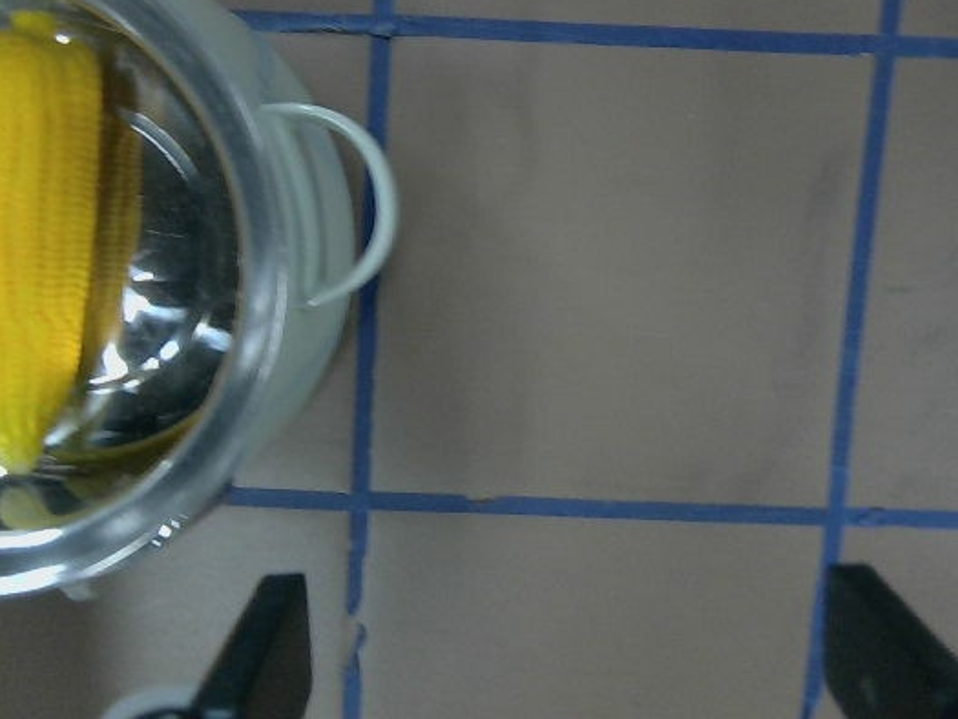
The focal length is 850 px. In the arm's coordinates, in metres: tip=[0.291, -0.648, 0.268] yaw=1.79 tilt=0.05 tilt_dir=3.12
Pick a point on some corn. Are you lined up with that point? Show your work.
Corn: pixel (46, 188)
Spot straight below the gripper: (521, 370)
Offset right in the picture: about -0.184 m
Offset up in the picture: about 0.090 m
Picture right, in the arm's axes = (cos(yaw), sin(yaw)) = (cos(1.79), sin(1.79)) = (-0.217, 0.976)
Picture up, in the arm's axes = (-sin(yaw), cos(yaw)) = (-0.976, -0.217)
Move = offset right * picture right + offset up * picture up = -0.184 * (-0.217, 0.976) + 0.090 * (-0.976, -0.217) = (-0.048, -0.199) m
New position = tip + move = (0.291, -0.648) + (-0.048, -0.199) = (0.243, -0.847) m
Distance to move = sqrt((-0.048)^2 + (-0.199)^2) = 0.205 m
Lined up (within 0.02 m)? 0.205 >= 0.02, so no
